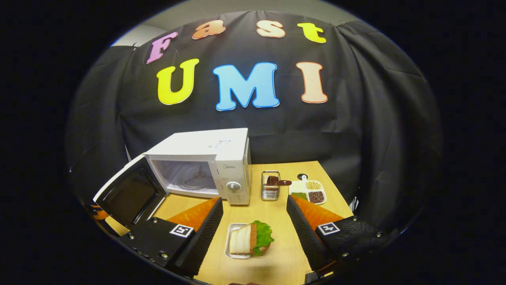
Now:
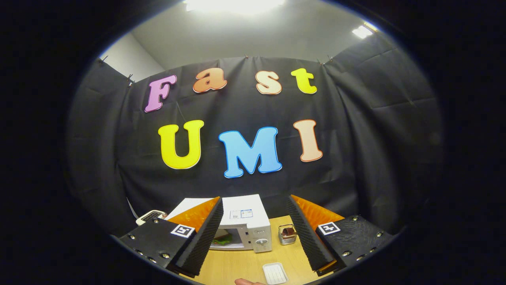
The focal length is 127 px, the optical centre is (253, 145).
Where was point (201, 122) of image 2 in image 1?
[197, 60]
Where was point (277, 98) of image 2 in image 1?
[279, 41]
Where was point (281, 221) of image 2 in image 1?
[268, 167]
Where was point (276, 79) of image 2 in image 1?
[280, 27]
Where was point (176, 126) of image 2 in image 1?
[173, 67]
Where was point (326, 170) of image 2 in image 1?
[330, 118]
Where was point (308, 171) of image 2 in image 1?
[310, 114]
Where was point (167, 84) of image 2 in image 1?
[168, 39]
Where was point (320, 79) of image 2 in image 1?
[331, 35]
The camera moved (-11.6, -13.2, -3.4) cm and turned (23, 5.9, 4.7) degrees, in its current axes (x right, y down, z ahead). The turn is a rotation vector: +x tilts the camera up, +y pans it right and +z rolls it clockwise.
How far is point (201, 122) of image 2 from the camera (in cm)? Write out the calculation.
In image 1: (197, 60)
Lens distortion: too large to triangulate
Estimated depth ≈ 68.1 cm
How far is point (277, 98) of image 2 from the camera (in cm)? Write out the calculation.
In image 1: (279, 41)
Lens distortion: too large to triangulate
Estimated depth ≈ 79.0 cm
